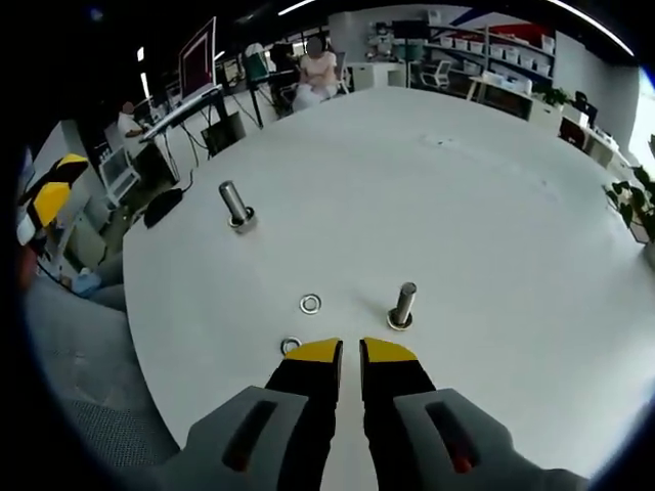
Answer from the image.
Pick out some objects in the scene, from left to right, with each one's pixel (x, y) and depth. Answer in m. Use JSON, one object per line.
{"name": "silver metal bolt", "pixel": [238, 212], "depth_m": 0.231}
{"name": "metal ring washer", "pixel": [288, 344], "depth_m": 0.158}
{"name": "silver metal bolt", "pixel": [399, 317], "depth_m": 0.142}
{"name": "white office chair", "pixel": [439, 79], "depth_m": 2.936}

